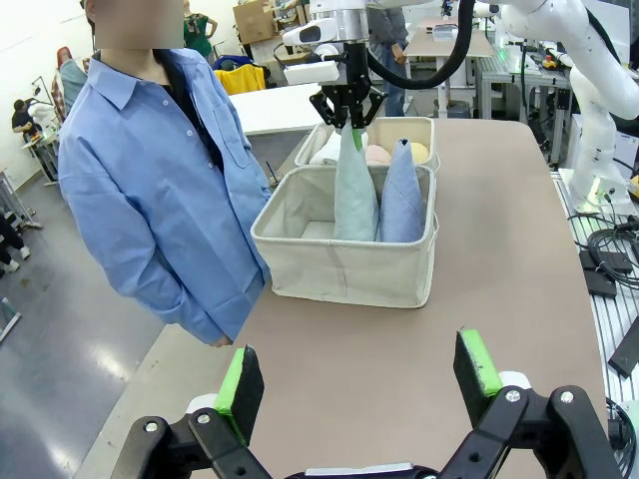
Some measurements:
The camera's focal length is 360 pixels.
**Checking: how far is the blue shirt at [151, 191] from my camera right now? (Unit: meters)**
About 0.490 meters from the camera.

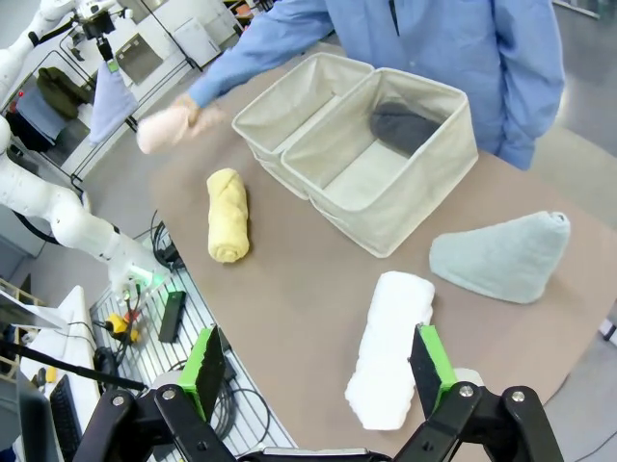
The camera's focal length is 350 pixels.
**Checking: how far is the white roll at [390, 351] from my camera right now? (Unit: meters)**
About 0.433 meters from the camera.

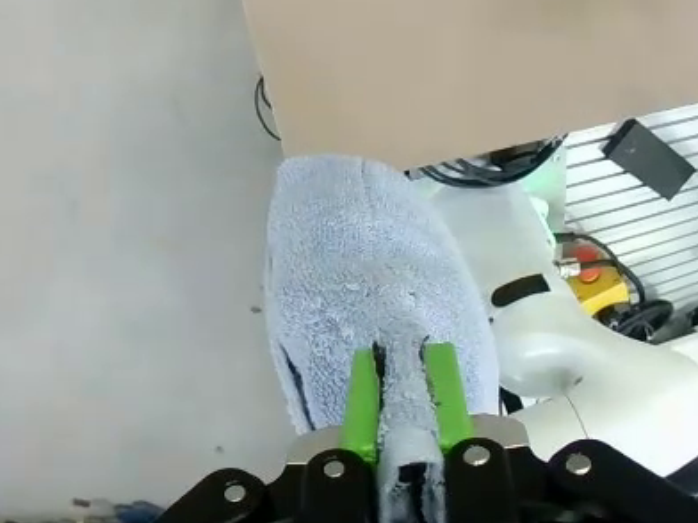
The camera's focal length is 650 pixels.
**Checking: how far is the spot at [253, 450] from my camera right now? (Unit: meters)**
About 2.435 meters from the camera.

